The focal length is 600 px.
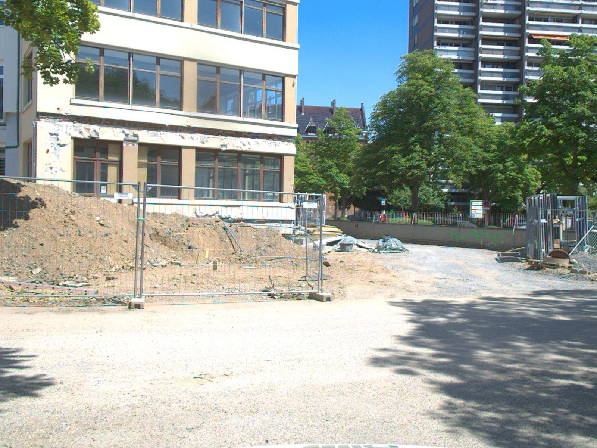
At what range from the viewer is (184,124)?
30.4 meters

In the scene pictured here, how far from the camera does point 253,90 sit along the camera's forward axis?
124ft

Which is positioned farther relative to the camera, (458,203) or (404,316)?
(458,203)

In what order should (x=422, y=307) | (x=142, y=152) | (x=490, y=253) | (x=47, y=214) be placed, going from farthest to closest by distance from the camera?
(x=142, y=152)
(x=490, y=253)
(x=47, y=214)
(x=422, y=307)

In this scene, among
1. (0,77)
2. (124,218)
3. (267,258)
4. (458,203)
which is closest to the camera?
(124,218)

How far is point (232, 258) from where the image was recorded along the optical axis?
19.3 m

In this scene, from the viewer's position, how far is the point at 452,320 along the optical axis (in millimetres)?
9584

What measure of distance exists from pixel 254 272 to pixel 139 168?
49.7 ft

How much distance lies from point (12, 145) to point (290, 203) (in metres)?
15.0

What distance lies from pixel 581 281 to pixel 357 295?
309 inches

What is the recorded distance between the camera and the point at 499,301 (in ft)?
39.3

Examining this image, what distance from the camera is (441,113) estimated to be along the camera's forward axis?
140ft

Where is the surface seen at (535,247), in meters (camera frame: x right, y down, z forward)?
(9.31, 0.89, 23.34)

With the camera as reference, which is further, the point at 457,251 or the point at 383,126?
the point at 383,126

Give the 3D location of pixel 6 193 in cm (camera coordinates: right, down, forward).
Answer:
(-731, -74, 1535)

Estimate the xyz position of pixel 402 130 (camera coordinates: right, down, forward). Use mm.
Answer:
(7717, -6641, 44435)

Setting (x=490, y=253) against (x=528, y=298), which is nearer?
(x=528, y=298)

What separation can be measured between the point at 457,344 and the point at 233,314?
3.78 m

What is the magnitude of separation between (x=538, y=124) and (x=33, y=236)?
86.6 feet

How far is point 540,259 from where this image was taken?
19.8 m

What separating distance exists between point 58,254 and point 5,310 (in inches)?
198

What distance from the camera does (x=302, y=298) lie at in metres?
11.8

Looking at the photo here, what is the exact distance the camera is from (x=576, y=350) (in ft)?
24.3
